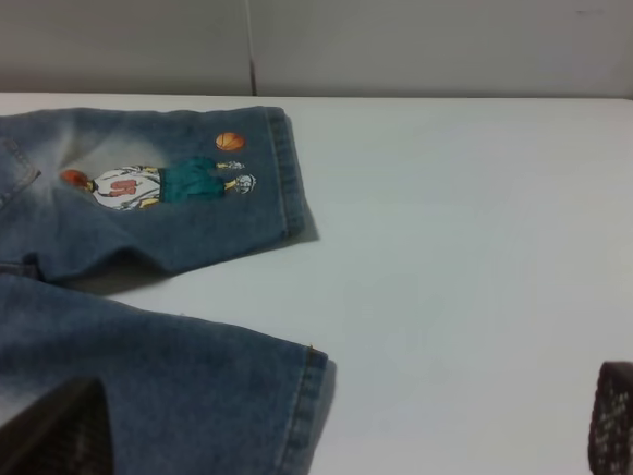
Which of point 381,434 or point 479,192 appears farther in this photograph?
point 479,192

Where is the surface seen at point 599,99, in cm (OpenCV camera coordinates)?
(29.2, -14.2, 68.8)

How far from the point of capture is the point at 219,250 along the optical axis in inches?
20.87

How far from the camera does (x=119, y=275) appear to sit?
516 millimetres

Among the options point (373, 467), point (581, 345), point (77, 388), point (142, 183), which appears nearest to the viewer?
point (77, 388)

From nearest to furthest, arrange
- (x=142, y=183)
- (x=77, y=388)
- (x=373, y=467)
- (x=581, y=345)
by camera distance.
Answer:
(x=77, y=388) < (x=373, y=467) < (x=581, y=345) < (x=142, y=183)

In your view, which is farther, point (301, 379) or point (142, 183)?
point (142, 183)

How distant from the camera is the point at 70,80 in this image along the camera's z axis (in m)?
0.718

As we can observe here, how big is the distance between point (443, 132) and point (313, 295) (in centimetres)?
24.4

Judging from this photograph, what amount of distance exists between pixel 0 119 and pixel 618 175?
0.580m

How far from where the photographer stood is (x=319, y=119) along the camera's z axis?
666mm

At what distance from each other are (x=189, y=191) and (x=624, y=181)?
1.268 ft

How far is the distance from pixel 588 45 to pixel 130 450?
1.826 feet

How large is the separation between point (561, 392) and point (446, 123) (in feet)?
1.019

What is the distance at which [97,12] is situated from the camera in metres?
0.664

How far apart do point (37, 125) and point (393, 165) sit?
335 millimetres

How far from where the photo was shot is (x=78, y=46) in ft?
2.265

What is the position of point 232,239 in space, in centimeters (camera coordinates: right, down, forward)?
(-6.8, 0.1, 53.8)

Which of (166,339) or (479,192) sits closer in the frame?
(166,339)

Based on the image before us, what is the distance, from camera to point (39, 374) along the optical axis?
17.57 inches

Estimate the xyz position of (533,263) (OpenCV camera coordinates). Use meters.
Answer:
(0.172, 0.020, 0.524)

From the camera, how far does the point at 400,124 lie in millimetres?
660

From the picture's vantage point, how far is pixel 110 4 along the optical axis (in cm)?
65.8
